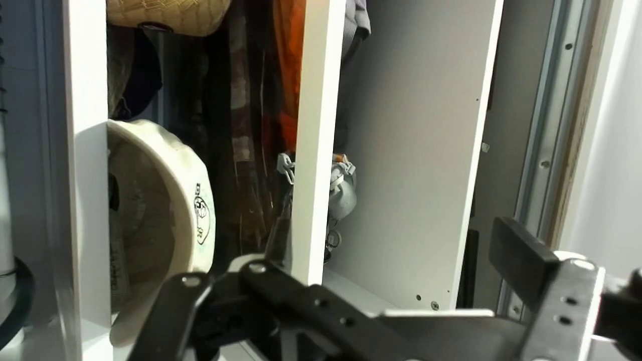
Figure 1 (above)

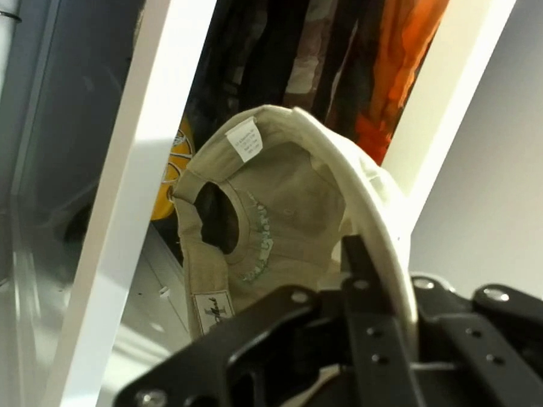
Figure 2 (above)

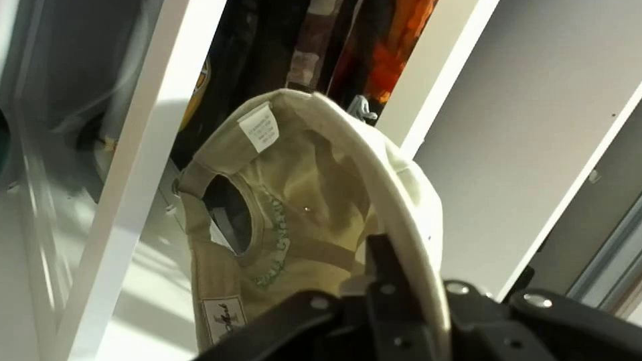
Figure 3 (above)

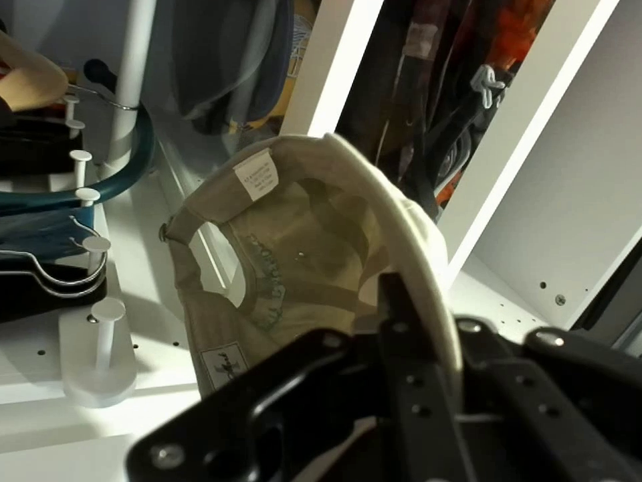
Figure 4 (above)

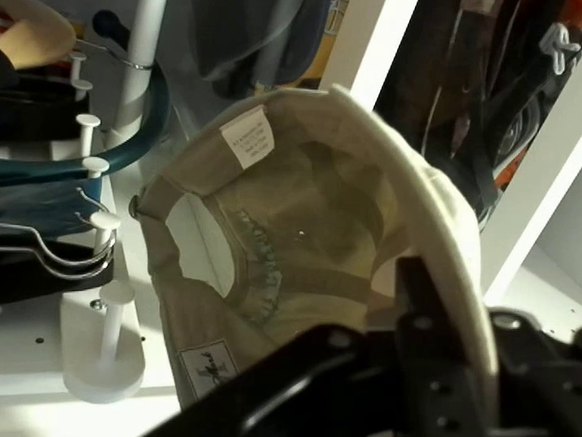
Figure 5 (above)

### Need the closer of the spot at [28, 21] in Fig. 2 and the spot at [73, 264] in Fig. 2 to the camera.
The spot at [73, 264] in Fig. 2 is in front.

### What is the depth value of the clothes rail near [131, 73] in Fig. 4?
That's 51.5 centimetres.

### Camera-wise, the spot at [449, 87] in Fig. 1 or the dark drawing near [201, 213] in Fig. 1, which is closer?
The dark drawing near [201, 213] in Fig. 1 is closer.

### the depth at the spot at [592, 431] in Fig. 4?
8.0 centimetres from the camera.

